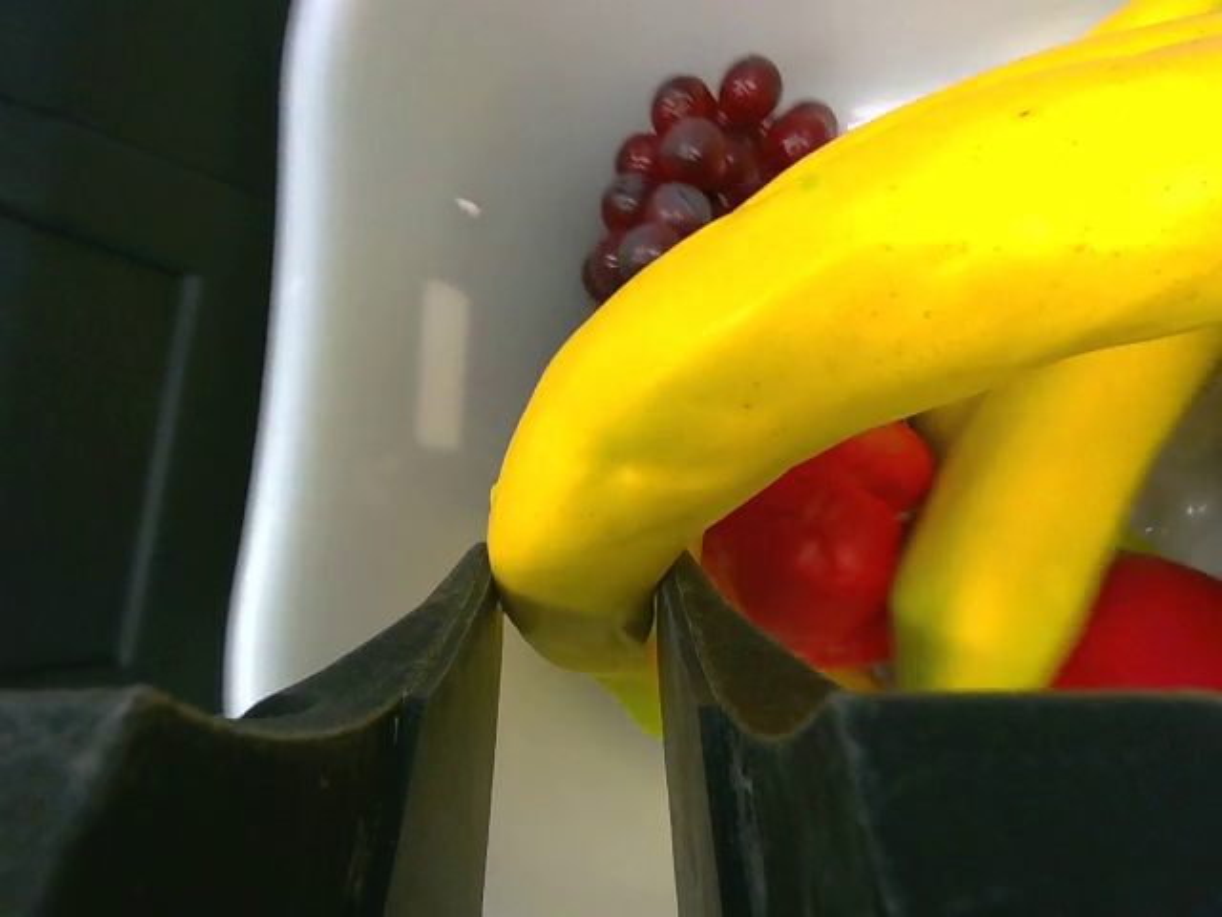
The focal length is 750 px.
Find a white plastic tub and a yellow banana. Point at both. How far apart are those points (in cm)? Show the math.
White plastic tub: at (455, 128), depth: about 19.3 cm
Yellow banana: at (1020, 524), depth: about 13.2 cm
Offset across the image: about 15.0 cm
Depth offset = 19.3 - 13.2 = 6.1 cm
Straight-line distance = sqrt(offset across the image^2 + depth offset^2) = sqrt(15.0^2 + 6.1^2) = 16.2 cm
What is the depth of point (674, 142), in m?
0.22
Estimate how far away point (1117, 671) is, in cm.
14.0
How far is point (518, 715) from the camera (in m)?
0.21
